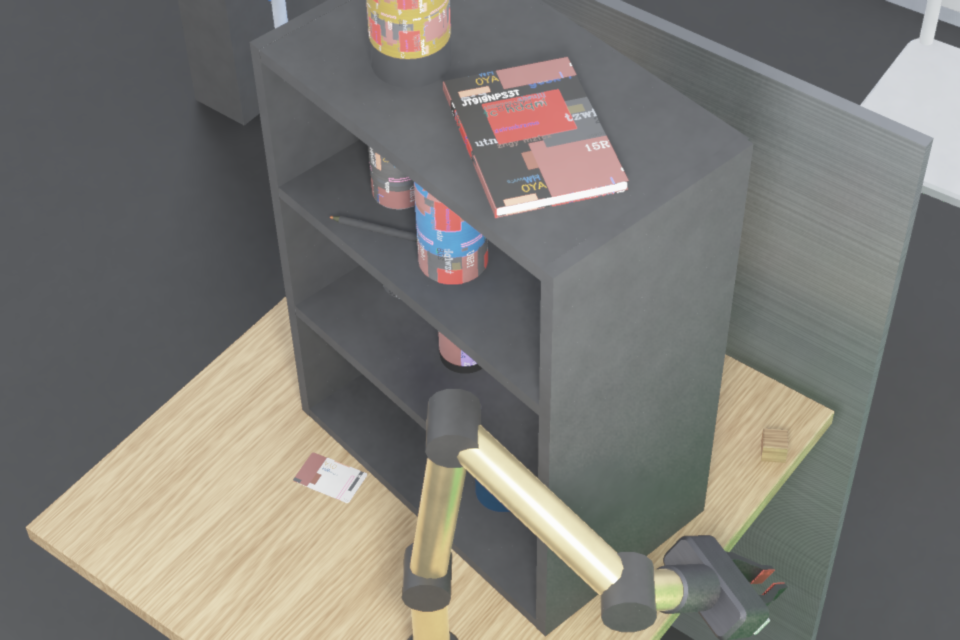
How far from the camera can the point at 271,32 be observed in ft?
6.41

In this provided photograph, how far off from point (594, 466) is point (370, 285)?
1.446ft

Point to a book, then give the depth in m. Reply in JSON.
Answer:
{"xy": [534, 137], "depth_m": 1.812}

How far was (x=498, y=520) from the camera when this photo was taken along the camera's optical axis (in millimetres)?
2269

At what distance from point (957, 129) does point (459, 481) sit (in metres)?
1.95

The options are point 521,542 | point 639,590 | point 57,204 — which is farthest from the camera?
point 57,204

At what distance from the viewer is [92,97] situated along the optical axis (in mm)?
4262

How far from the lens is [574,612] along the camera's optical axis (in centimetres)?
219.0

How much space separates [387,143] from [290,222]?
34.9 centimetres

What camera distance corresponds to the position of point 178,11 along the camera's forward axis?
4.48m

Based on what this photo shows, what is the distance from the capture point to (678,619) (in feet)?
10.50

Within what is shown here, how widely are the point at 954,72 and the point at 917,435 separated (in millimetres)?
744

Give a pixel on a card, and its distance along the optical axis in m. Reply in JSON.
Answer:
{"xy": [330, 477], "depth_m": 2.341}

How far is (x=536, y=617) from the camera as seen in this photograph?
7.087 ft

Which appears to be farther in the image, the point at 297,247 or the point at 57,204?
the point at 57,204

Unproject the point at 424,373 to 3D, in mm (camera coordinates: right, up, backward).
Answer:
(-69, -66, -2164)

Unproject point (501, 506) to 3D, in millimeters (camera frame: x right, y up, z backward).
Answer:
(28, -242, -2268)

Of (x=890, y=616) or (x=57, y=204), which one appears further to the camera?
(x=57, y=204)

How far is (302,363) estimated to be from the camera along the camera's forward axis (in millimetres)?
2328
